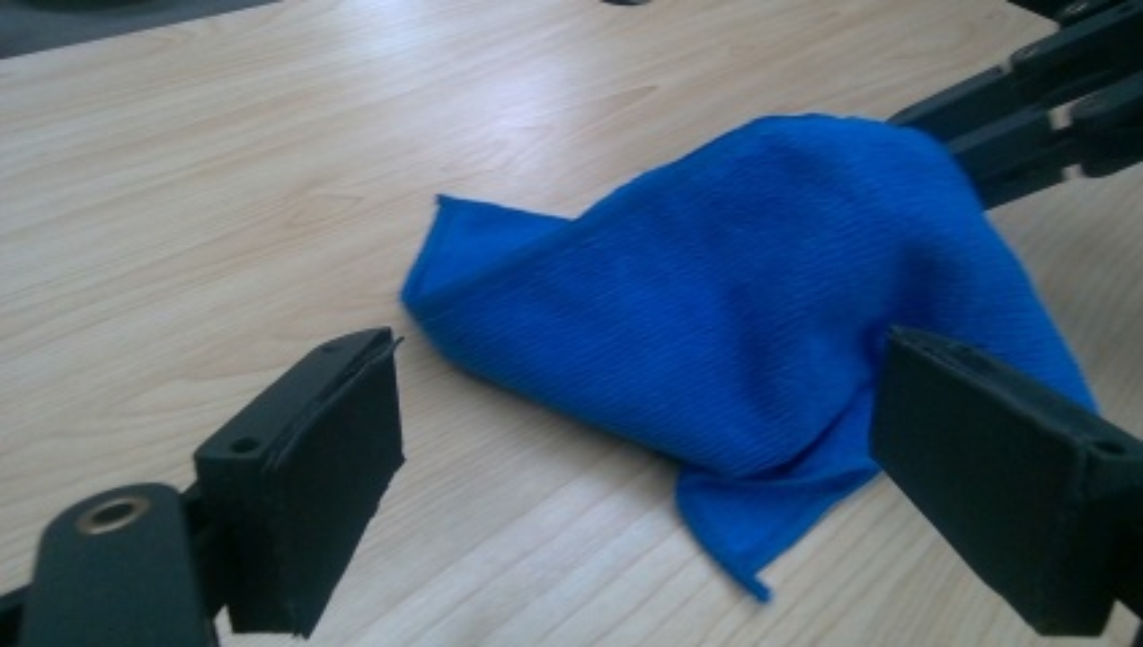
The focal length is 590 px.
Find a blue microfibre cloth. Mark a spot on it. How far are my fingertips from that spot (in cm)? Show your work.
Where the fingertips would meet: pixel (622, 362), depth ~ 11.4 cm
Blue microfibre cloth: pixel (683, 316), depth ~ 17.5 cm
Forward = object depth - fingertip depth = 17.5 - 11.4 = 6.1 cm
Right of the fingertips ~ 2.4 cm
Down from the fingertips ~ -0.9 cm
Straight-line distance = sqrt(forward**2 + right**2 + down**2) = sqrt(6.1**2 + 2.4**2 + (-0.9)**2) = 6.6 cm
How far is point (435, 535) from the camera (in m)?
0.167
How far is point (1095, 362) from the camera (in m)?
0.225
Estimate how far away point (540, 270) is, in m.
0.181
